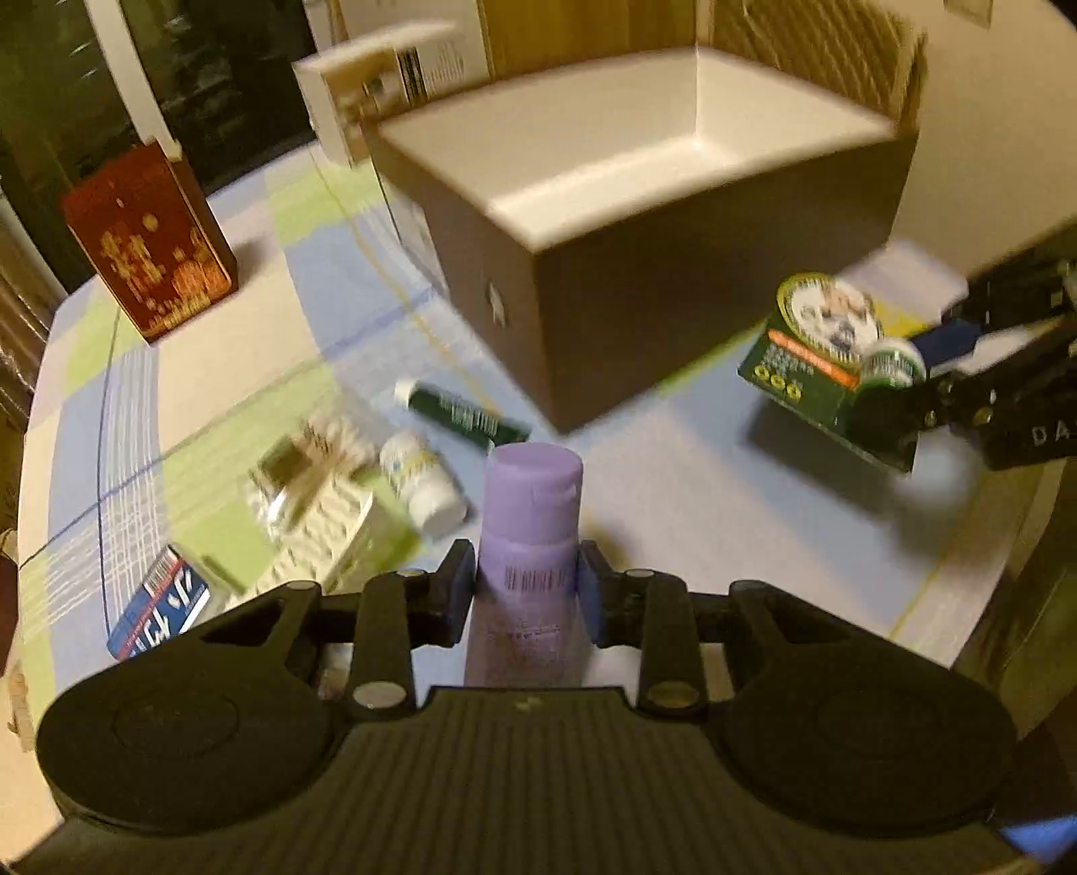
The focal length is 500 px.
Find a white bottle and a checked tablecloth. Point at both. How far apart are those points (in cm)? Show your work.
White bottle: at (425, 482), depth ≈ 22.7 cm
Checked tablecloth: at (202, 377), depth ≈ 33.2 cm
Offset in the image plane ≈ 21.7 cm
Depth offset = 33.2 - 22.7 = 10.5 cm
Straight-line distance = √(offset in the image plane² + depth offset²) = √(21.7² + 10.5²) = 24.1 cm
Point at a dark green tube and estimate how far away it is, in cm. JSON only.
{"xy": [465, 414], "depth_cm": 26.6}
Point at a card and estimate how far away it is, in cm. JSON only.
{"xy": [815, 357], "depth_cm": 20.1}
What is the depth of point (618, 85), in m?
0.37
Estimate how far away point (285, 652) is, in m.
0.07
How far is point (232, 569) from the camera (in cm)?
23.8
